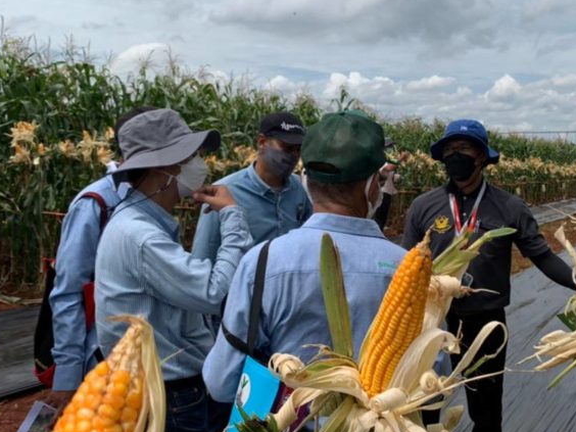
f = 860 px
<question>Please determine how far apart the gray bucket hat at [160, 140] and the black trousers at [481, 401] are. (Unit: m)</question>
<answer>1.64 meters or so.</answer>
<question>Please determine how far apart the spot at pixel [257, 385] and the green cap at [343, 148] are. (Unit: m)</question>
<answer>0.57 meters or so.</answer>
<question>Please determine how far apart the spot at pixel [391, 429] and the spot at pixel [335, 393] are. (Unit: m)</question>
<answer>0.12 meters or so.</answer>
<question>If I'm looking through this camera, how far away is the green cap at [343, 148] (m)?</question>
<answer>The green cap at [343, 148] sits about 1.99 meters away.</answer>
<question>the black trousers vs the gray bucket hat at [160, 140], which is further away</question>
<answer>The farther one is the black trousers.</answer>
